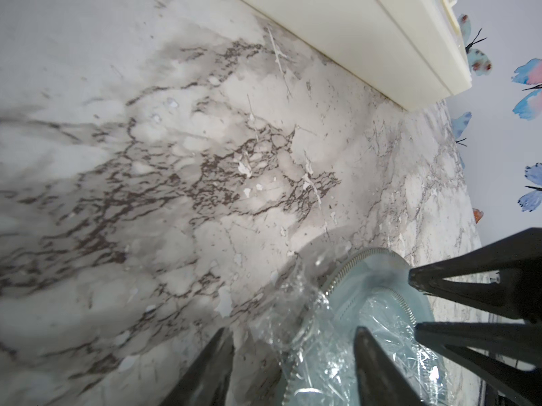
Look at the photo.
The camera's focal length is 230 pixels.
[request] Pixel (164, 170) — depth, in millimetres? A rough figure will do.
[reply] 103
[request] How far is pixel (191, 152) from where the picture was taken, in millimetres? A rough figure will do.
[reply] 112
[request] What's the depth to pixel (208, 294), in millimetres? A rough figure will do.
[reply] 105
[request] Along the viewing direction, how far away is pixel (43, 301), in millimetres? A rough figure will do.
[reply] 75
